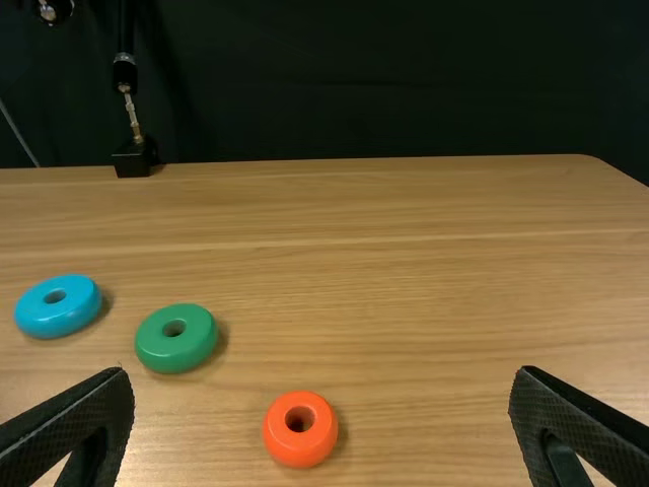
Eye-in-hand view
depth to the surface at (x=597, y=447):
2.6 inches
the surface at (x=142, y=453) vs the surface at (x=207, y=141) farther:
The surface at (x=207, y=141)
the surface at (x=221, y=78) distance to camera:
24.7 inches
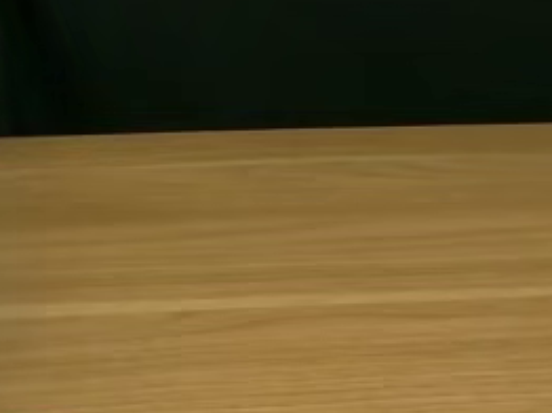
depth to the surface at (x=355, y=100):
27.5 inches
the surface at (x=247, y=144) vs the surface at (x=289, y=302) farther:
The surface at (x=247, y=144)
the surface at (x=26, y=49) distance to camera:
27.2 inches
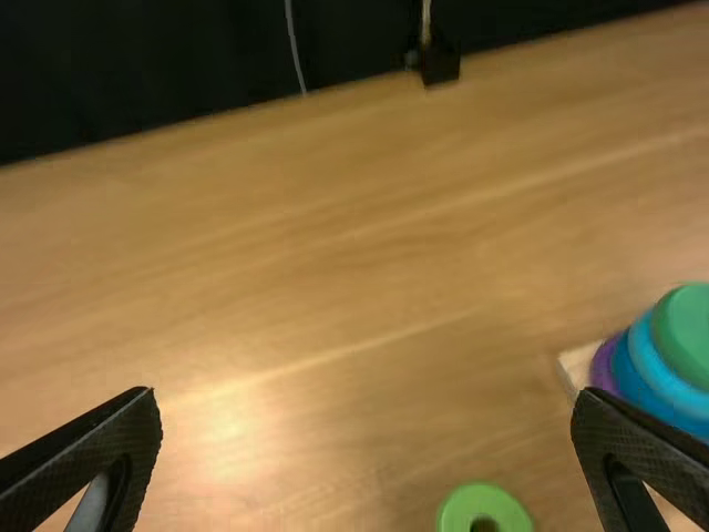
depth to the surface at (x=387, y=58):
23.8 inches
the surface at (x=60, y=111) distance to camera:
21.5 inches
